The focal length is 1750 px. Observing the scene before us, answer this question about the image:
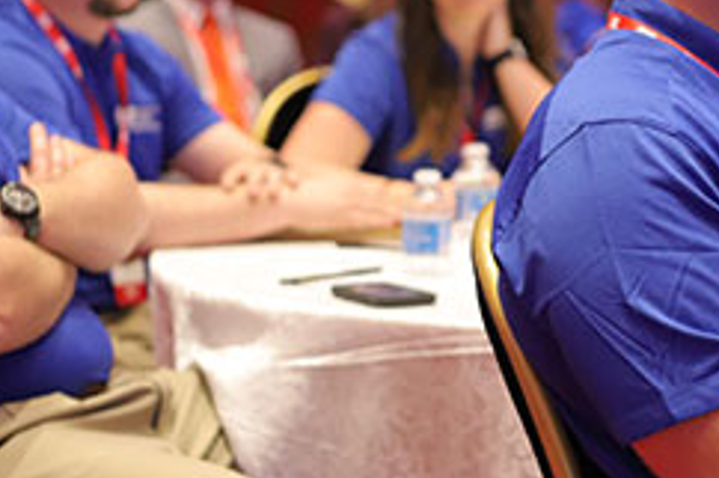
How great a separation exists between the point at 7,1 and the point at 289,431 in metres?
1.31

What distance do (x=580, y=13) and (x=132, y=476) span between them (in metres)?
2.95

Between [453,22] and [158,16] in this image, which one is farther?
[158,16]

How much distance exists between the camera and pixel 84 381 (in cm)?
225

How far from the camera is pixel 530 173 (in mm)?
1488

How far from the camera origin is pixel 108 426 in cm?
219

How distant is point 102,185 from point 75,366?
0.25 meters

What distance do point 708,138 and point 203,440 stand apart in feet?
3.51

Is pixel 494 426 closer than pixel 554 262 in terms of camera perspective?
No

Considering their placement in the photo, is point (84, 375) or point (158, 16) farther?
point (158, 16)

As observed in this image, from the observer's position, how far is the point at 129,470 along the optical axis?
6.58 ft

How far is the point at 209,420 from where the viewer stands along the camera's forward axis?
233 centimetres

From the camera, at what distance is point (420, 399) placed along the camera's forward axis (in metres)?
2.10

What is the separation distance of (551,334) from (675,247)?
150mm

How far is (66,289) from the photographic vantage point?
2176mm

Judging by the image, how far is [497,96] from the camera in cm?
358

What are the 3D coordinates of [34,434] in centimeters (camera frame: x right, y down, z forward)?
(-37, 22, 206)

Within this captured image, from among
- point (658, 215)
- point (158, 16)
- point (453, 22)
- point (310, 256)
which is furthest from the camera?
point (158, 16)

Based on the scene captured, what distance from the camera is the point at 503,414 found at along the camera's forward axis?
207 cm

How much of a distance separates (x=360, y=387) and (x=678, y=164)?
2.79ft

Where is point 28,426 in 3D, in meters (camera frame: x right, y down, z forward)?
(-0.38, 0.22, 2.08)

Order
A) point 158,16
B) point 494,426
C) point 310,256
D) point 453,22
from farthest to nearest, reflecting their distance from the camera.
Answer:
point 158,16, point 453,22, point 310,256, point 494,426

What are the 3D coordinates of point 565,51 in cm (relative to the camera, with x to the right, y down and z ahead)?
(49, -45, 416)
